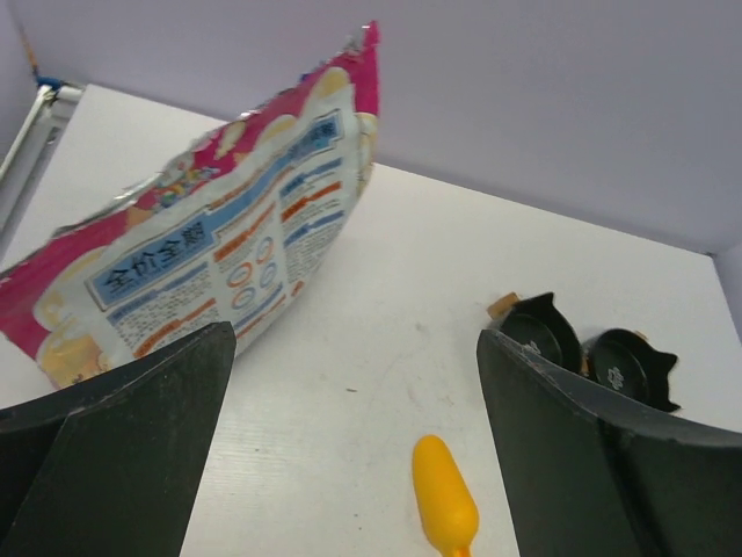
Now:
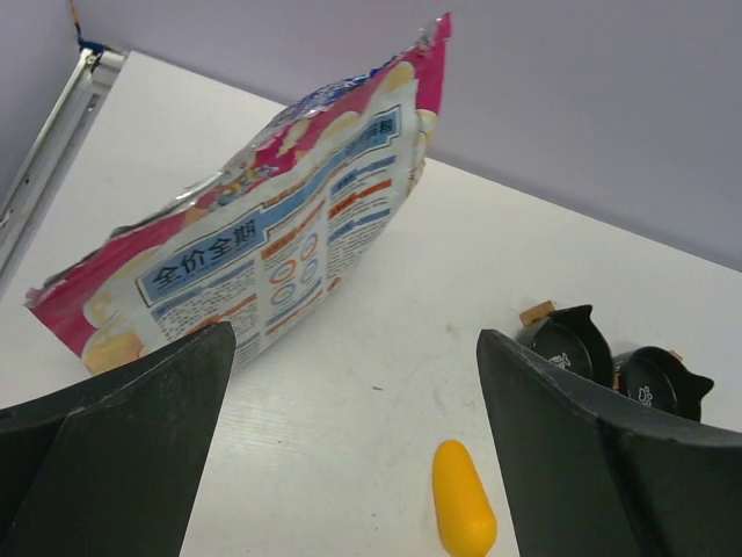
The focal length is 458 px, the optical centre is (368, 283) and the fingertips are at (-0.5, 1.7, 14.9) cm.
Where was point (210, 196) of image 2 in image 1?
[151, 197]
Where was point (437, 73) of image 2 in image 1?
[372, 78]
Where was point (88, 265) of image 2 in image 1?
[33, 263]
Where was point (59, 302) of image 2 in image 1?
[7, 301]
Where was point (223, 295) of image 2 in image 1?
[180, 299]
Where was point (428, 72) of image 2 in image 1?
[362, 77]
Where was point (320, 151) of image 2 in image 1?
[261, 154]
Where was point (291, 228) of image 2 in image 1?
[241, 230]
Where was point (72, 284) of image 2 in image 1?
[18, 284]
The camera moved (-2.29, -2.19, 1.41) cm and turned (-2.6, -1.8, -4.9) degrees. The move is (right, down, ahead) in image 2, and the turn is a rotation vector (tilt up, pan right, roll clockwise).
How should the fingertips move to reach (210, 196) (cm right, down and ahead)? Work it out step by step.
Match in image 1: (151, 197)
Lens distortion: small
Corrected for the turn = (151, 197) rotated by (2.6, 1.8, 4.9) degrees = (175, 159)
Parallax in y = 159 - 196 = -37 px
Pixels from centre = 159 - 283 = -124 px
Depth = (focal length * move down - pixels from centre * move ahead) / parallax = (458 * (-2.19) - (-124) * 1.41) / (-37) = (-1003.02 - (-174.84)) / (-37) = -828.18 / (-37) = 22.4 cm
Right of the camera = (x - centre x) * depth / focal length = (210 - 368) * 22.4 / 458 = -7.7 cm
Down from the camera = (y - centre y) * depth / focal length = (196 - 283) * 22.4 / 458 = -4.3 cm
From the fingertips = (right, down, depth) - fingertips = (-7.7, -4.3, 22.4) - (-0.5, 1.7, 14.9) = (-7.2, -6.0, 7.5) cm
Would the fingertips close on that exact spot? no
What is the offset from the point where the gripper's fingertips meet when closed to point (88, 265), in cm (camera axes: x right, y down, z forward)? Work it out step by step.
Match in image 1: (33, 263)
Lens distortion: small
Corrected for the turn = (33, 263) rotated by (2.6, 1.8, 4.9) degrees = (57, 215)
Parallax in y = 215 - 265 = -50 px
Pixels from centre = 215 - 283 = -68 px
Depth = (focal length * move down - pixels from centre * move ahead) / parallax = (458 * (-2.19) - (-68) * 1.41) / (-50) = (-1003.02 - (-95.88)) / (-50) = -907.14 / (-50) = 18.1 cm
Right of the camera = (x - centre x) * depth / focal length = (88 - 368) * 18.1 / 458 = -11.1 cm
Down from the camera = (y - centre y) * depth / focal length = (265 - 283) * 18.1 / 458 = -0.7 cm
From the fingertips = (right, down, depth) - fingertips = (-11.1, -0.7, 18.1) - (-0.5, 1.7, 14.9) = (-10.6, -2.4, 3.2) cm
Would the fingertips close on that exact spot? no
